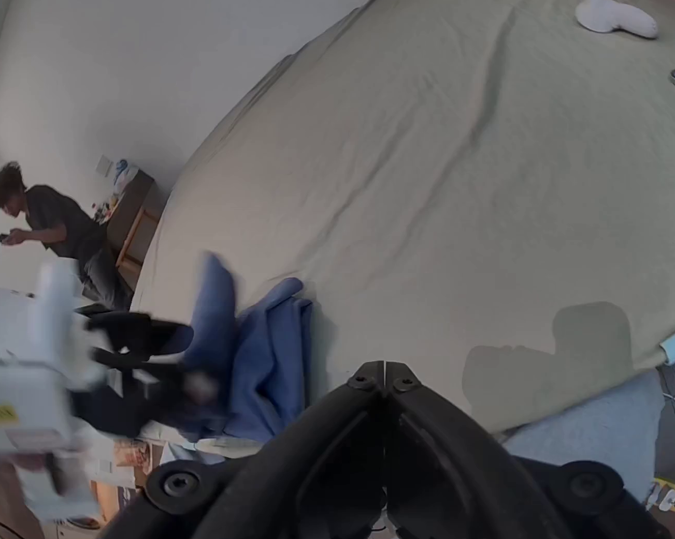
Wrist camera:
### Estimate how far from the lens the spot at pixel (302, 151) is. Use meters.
0.528m

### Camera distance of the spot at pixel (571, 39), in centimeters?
21.8cm

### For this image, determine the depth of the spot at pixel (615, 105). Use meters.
0.164m

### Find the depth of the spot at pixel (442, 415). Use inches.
2.9in

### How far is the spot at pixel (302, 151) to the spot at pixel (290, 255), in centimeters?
23.8cm

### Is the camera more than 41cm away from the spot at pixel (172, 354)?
no

